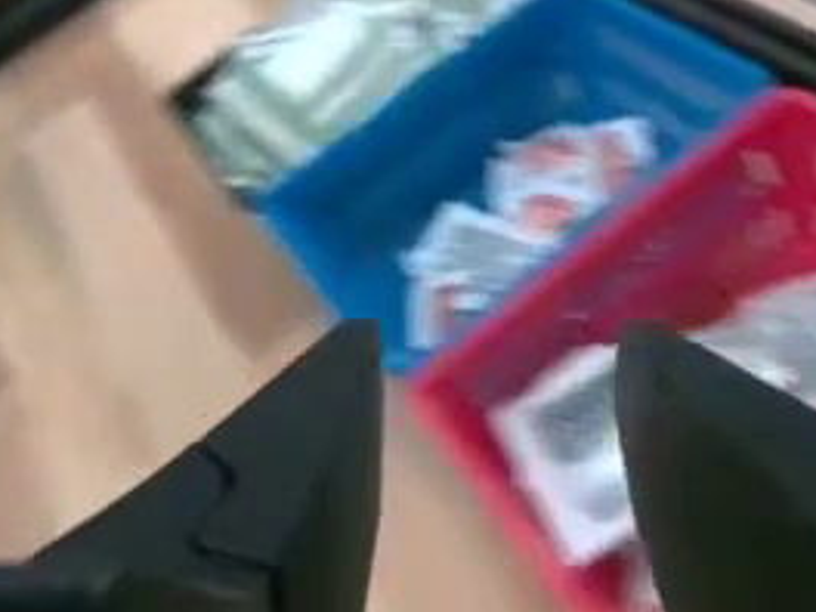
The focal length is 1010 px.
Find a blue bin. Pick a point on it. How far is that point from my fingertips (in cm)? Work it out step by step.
Where the fingertips would meet: at (503, 358), depth ≈ 10.9 cm
Blue bin: at (585, 60), depth ≈ 40.3 cm
Forward = object depth - fingertip depth = 40.3 - 10.9 = 29.4 cm
Right of the fingertips ≈ 6.1 cm
Down from the fingertips ≈ -7.0 cm
Total distance = sqrt(forward^2 + right^2 + down^2) = sqrt(29.4^2 + 6.1^2 + (-7.0)^2) = 30.8 cm
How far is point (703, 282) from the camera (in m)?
0.32
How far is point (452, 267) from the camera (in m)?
0.37
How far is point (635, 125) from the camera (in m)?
0.39
